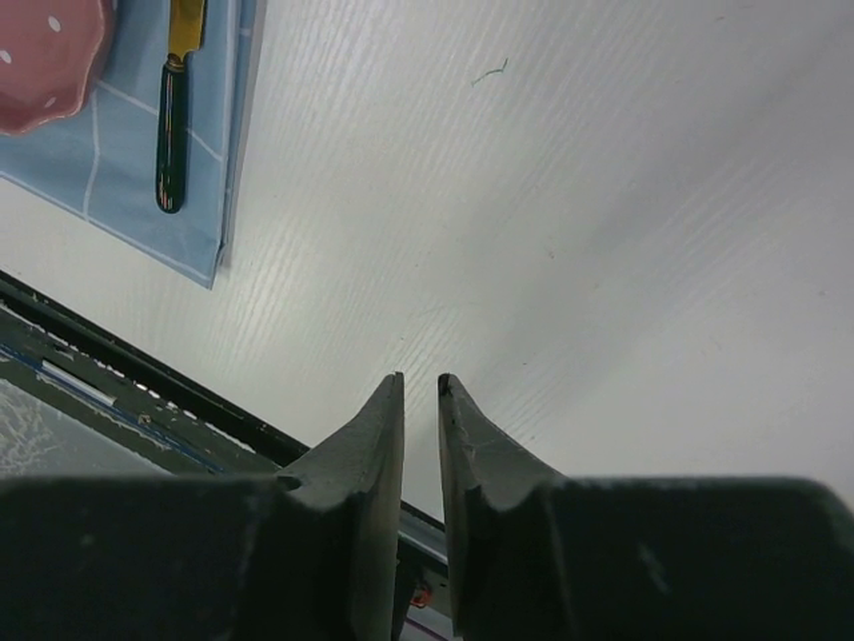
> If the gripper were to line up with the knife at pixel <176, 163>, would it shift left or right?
Easy: left.
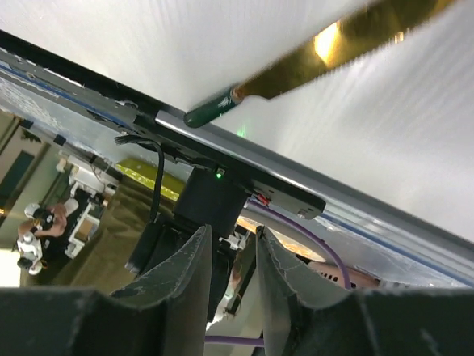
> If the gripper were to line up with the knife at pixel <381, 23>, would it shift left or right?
Easy: right.
